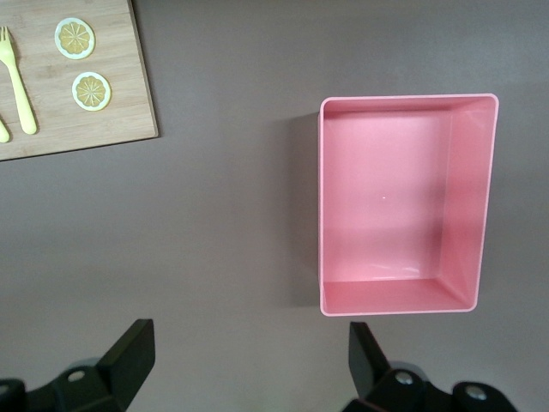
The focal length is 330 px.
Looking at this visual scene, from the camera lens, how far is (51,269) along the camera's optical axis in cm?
59.4

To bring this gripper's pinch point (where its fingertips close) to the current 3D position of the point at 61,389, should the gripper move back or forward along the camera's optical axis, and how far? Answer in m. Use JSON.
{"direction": "back", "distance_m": 0.065}

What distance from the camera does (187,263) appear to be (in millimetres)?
594

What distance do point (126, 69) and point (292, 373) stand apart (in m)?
0.614

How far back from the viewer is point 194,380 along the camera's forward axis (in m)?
0.644

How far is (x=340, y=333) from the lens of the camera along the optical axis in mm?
626

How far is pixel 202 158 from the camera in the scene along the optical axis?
55.7cm

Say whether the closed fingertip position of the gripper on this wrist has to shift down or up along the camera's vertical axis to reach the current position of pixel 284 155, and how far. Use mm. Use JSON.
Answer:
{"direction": "up", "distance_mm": 146}

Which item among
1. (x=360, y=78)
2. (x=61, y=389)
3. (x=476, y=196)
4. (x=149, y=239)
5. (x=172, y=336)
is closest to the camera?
(x=61, y=389)

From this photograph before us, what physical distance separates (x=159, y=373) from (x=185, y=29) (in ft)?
2.033

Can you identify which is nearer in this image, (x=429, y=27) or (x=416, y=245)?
(x=429, y=27)

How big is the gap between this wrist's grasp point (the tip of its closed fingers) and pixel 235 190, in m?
0.419

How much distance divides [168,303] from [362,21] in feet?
1.907

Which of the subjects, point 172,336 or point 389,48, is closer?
point 389,48

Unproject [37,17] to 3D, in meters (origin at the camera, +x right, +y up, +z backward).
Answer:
(-0.361, 0.286, -0.497)

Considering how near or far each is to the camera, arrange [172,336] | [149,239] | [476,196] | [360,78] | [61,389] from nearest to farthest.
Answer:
[61,389] < [476,196] < [360,78] < [149,239] < [172,336]

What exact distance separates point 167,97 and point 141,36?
3.89 inches

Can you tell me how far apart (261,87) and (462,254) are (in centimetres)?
42.3

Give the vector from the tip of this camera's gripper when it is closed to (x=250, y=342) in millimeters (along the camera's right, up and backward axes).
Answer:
(-38, -196, -464)

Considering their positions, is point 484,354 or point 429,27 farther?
point 484,354

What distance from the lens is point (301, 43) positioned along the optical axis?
0.521 metres

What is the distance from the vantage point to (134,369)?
12.9cm

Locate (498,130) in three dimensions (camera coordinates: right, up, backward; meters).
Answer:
(0.372, 0.128, -0.551)

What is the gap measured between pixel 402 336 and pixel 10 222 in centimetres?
74.1

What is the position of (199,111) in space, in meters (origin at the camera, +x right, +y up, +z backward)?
(-0.126, 0.157, -0.541)

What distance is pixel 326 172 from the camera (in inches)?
22.17

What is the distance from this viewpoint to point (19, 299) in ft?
1.983
